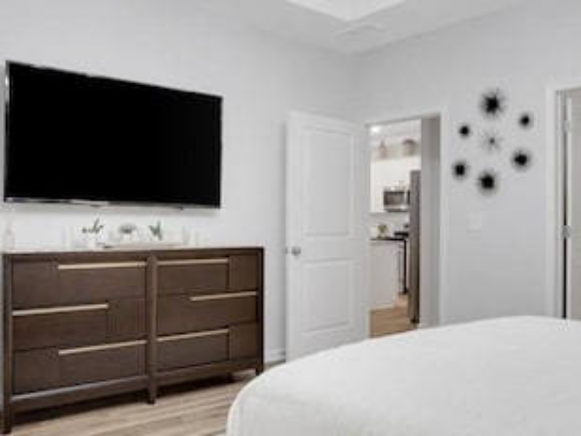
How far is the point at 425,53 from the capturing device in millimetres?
4706

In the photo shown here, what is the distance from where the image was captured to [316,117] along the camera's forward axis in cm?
483

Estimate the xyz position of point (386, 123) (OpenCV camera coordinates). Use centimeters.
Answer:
(84, -82, 518)

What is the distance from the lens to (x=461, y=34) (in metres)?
4.42

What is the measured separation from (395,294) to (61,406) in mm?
5431

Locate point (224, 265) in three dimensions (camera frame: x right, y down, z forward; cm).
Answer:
(-42, 32, 412)

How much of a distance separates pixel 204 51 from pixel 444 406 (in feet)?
12.3

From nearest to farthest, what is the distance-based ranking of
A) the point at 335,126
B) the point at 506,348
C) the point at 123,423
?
1. the point at 506,348
2. the point at 123,423
3. the point at 335,126

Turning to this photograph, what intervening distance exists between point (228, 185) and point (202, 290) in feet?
3.12

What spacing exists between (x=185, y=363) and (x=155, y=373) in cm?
21

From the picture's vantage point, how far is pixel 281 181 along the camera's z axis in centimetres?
491

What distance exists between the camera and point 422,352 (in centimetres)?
182

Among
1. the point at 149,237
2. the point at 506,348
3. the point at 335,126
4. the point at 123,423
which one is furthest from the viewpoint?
the point at 335,126

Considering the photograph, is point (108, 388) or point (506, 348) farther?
point (108, 388)

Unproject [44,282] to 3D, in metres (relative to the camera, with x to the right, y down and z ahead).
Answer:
(-1.30, 0.35, 3.43)

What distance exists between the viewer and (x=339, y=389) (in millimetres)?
1440

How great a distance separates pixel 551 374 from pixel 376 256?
628cm

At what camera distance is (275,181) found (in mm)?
4877

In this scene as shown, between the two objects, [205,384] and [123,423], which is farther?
[205,384]

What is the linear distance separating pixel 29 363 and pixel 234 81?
2415 mm

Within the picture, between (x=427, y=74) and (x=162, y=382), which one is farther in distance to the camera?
(x=427, y=74)

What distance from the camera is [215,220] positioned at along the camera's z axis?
4570 mm

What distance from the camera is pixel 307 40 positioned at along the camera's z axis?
5.04m
